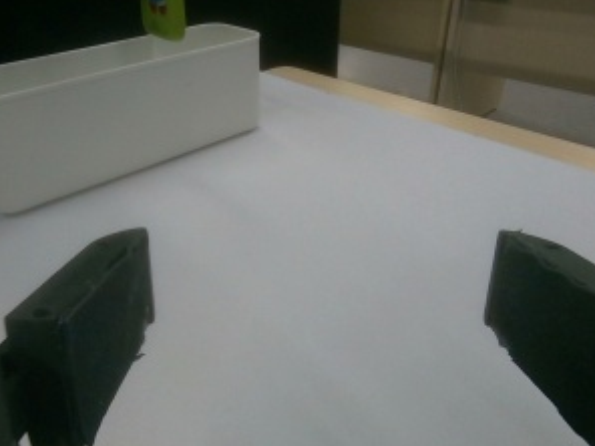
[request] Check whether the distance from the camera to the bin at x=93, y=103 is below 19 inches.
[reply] yes
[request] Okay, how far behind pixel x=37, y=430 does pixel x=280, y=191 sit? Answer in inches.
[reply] 11.8
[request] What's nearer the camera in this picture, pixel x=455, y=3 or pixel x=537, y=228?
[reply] pixel x=537, y=228
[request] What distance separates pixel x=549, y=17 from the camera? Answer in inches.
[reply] 57.6
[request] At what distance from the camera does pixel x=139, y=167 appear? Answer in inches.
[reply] 15.4
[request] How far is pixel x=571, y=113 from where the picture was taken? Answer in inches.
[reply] 86.4
